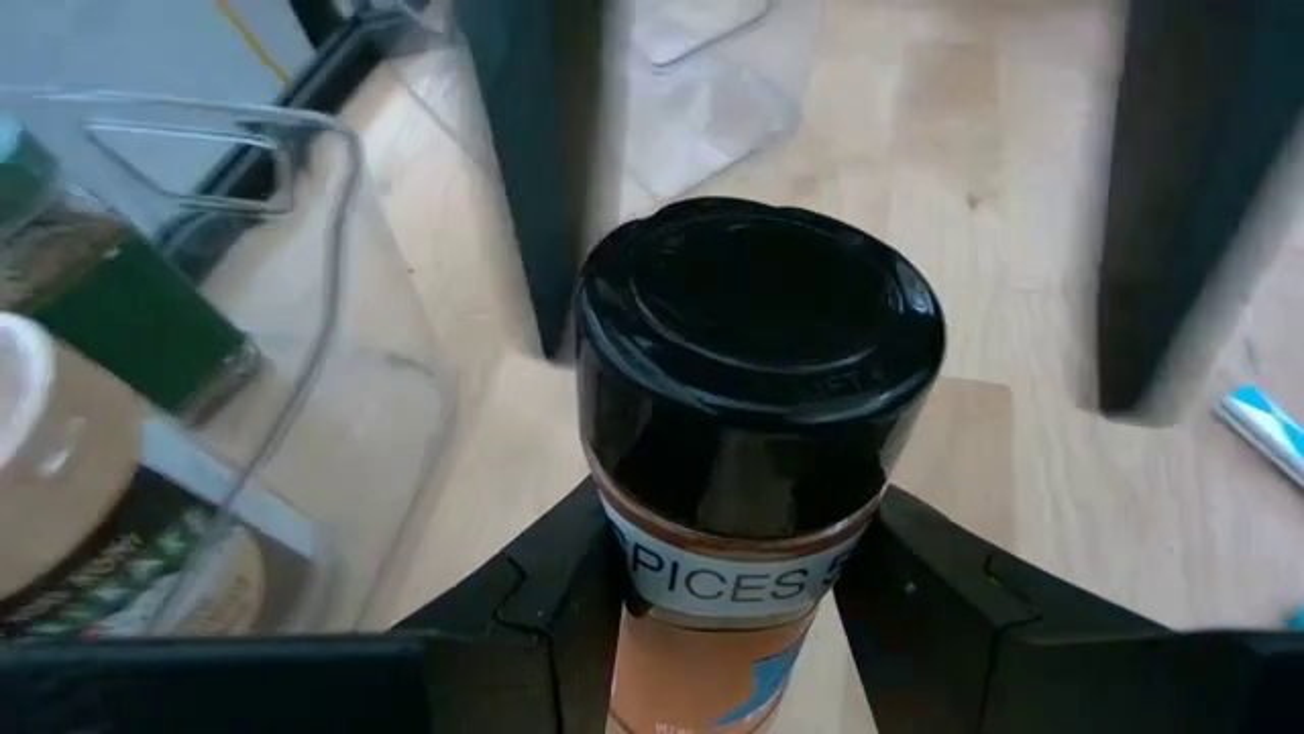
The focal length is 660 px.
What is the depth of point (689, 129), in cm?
27.1
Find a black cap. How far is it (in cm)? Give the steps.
Location: (763, 333)
Opposite edges: (579, 345), (920, 397)
Size in the image = √((920 - 579)² + (397 - 345)²) = 345 px
Actual size ≈ 3.6 cm
Distance = focal length × actual size / size in the image = 660 × 3.6 / 345 = 6.9 cm
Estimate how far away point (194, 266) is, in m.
0.296
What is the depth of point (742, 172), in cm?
30.6
